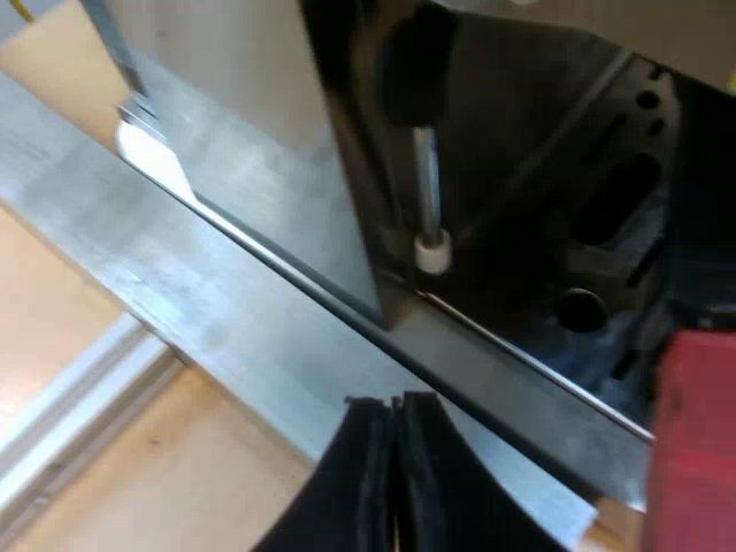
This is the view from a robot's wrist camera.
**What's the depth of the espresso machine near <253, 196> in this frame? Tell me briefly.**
The espresso machine near <253, 196> lies at roughly 283 mm from the camera.

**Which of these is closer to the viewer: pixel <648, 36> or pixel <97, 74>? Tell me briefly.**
For pixel <648, 36> versus pixel <97, 74>, closer to the camera is pixel <648, 36>.

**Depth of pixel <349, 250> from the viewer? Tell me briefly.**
The depth of pixel <349, 250> is 258 mm.

